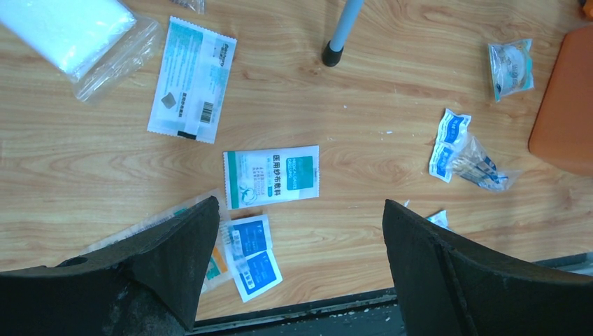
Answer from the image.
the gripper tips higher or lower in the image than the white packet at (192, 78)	lower
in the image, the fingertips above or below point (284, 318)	above
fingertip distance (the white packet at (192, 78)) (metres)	0.191
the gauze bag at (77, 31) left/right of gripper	left
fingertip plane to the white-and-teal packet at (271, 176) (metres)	0.117
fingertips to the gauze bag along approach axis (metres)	0.141
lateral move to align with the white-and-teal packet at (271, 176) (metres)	left: 0.031
